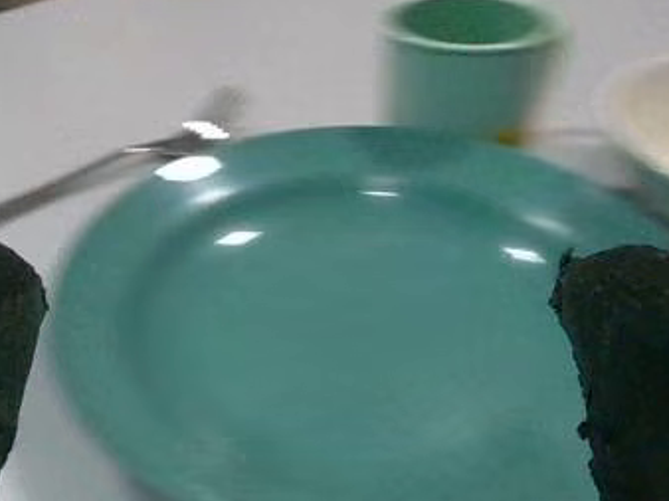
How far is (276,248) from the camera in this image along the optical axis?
1.119 feet

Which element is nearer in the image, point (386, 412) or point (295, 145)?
point (386, 412)

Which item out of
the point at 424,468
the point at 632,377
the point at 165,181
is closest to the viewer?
the point at 632,377

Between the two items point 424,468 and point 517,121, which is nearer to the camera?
point 424,468

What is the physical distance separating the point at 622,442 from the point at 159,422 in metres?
0.180

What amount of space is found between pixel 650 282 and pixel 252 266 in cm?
25.4

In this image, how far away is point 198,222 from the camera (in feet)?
1.107

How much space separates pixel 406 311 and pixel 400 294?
0.010 meters

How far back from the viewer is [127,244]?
31.0 centimetres

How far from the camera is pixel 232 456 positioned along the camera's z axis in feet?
0.825

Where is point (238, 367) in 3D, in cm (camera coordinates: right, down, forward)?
(-3.5, 4.2, 28.6)

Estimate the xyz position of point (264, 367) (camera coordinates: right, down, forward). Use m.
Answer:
(-0.026, 0.042, 0.288)

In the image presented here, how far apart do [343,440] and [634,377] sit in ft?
0.610

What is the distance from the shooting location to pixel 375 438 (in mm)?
265

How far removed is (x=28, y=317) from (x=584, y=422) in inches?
2.75

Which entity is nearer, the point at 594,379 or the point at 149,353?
the point at 594,379

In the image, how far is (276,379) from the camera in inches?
11.18

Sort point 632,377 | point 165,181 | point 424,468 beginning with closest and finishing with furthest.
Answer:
point 632,377 → point 424,468 → point 165,181

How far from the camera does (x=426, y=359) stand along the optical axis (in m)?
0.296

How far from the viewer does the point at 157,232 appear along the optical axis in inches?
12.68

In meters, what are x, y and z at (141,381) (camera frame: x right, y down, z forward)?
(-0.064, 0.043, 0.260)

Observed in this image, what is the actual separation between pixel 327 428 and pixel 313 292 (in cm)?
7.0

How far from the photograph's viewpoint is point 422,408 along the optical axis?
277mm
